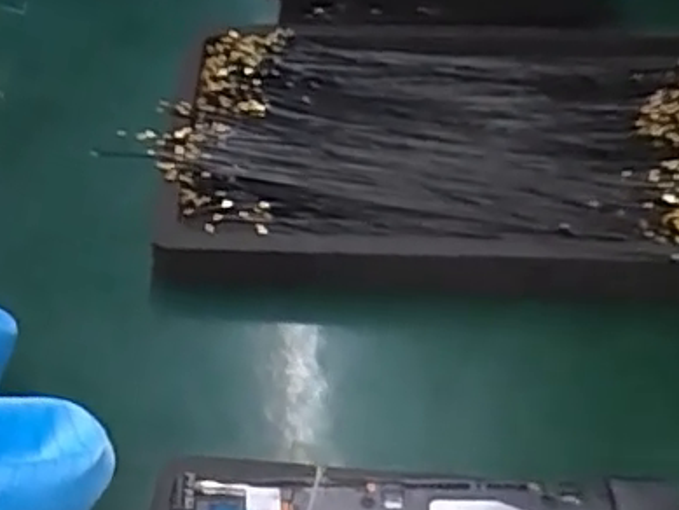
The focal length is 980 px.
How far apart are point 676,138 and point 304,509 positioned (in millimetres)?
232

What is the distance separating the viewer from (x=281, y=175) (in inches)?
15.92

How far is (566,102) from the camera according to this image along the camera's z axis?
0.449m

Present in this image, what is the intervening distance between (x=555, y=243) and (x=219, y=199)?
0.131 metres

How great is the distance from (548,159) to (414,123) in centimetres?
5.8

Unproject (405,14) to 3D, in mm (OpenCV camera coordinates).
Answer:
(30, -114, 475)

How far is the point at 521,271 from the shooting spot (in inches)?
14.72

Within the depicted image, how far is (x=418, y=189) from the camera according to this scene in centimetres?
40.8

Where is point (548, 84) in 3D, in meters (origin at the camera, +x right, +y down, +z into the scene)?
(0.092, -0.076, 0.461)

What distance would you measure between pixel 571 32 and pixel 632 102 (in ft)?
0.188

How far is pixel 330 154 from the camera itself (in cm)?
41.5

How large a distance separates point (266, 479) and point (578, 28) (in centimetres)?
28.5

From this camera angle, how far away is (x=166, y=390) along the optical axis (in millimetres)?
342

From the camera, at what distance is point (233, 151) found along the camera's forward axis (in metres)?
0.411

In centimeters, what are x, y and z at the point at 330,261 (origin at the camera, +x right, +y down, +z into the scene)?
(-0.4, 0.2, 37.2)

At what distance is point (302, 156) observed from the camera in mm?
411

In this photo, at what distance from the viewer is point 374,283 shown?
37.4 centimetres
